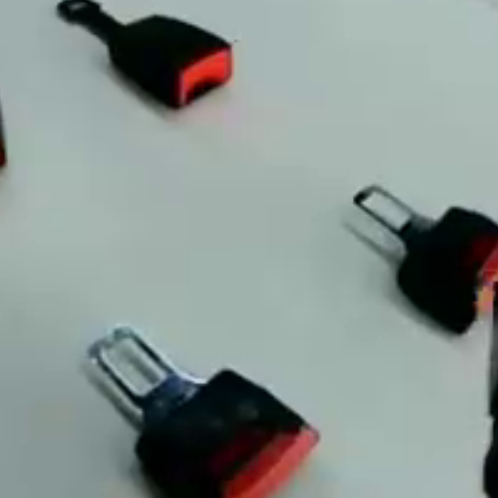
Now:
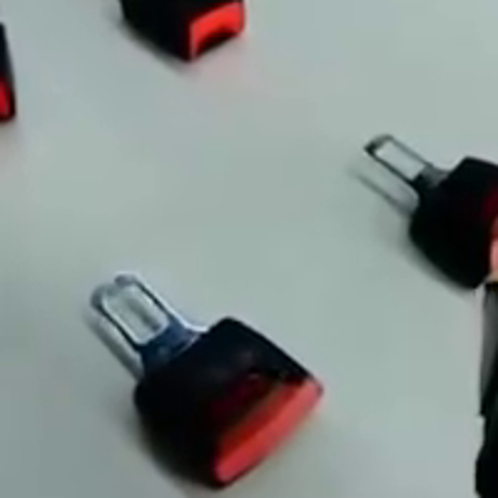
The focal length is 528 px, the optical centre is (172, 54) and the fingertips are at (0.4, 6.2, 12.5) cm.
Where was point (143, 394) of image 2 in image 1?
[144, 445]
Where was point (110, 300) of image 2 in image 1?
[108, 352]
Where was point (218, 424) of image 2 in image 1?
[219, 472]
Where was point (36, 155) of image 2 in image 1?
[27, 203]
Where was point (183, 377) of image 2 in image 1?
[183, 427]
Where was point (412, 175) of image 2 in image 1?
[398, 225]
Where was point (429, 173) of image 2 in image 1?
[416, 222]
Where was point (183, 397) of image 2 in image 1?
[183, 446]
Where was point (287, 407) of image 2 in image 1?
[285, 454]
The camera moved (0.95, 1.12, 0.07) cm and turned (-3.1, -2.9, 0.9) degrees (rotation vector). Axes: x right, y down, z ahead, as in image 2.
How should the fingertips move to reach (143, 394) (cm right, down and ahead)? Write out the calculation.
Same point in image 1: (144, 445)
Lens distortion: large, but it mostly cancels out here
With the camera's turn undone = (144, 445) rotated by (3.1, 2.9, -0.9) degrees = (177, 402)
Shift in x = 177 - 143 = 34 px
Pixels from centre = 177 - 172 = 5 px
Depth = (focal length * move right - pixels from centre * move ahead) / shift = (528 * 0.95 - 5 * 0.07) / 34 = (501.6 - 0.35) / 34 = 501.25 / 34 = 14.7 cm
Right of the camera ~ -1.0 cm
Down from the camera ~ 11.1 cm
From the fingertips = (right, down, depth) - fingertips = (-1.0, 11.1, 14.7) - (0.4, 6.2, 12.5) = (-1.4, 4.9, 2.2) cm
Between the fingers? no
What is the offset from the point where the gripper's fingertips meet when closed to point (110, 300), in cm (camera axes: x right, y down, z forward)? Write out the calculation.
Same point in image 1: (108, 352)
Lens distortion: too large to triangulate
Depth ~ 19.2 cm
Right of the camera ~ -2.5 cm
Down from the camera ~ 9.7 cm
From the fingertips = (right, down, depth) - fingertips = (-2.5, 9.7, 19.2) - (0.4, 6.2, 12.5) = (-2.9, 3.5, 6.7) cm
Between the fingers? no
